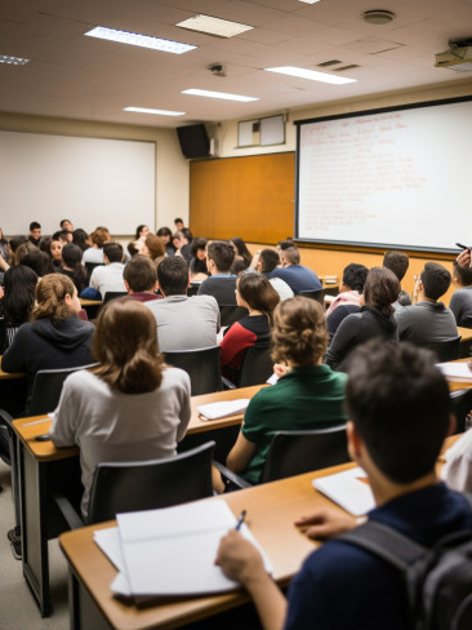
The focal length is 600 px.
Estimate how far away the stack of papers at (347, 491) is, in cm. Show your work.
Edges: (315, 490), (365, 473)
Real size ≈ 14.8 cm
Apparent size = √((365 − 315)² + (490 − 473)²) = 53 px
Distance = focal length × real size ÷ apparent size = 600 × 14.8 ÷ 53 = 167.5 cm
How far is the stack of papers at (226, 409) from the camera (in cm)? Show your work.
Edges: (198, 414), (249, 402)
Real size ≈ 21.7 cm
Apparent size = √((249 − 198)² + (414 − 402)²) = 52 px
Distance = focal length × real size ÷ apparent size = 600 × 21.7 ÷ 52 = 250.4 cm
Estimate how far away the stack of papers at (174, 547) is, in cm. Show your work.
Edges: (97, 545), (237, 519)
Real size ≈ 31.6 cm
Apparent size = √((237 − 97)² + (545 − 519)²) = 142 px
Distance = focal length × real size ÷ apparent size = 600 × 31.6 ÷ 142 = 133.5 cm
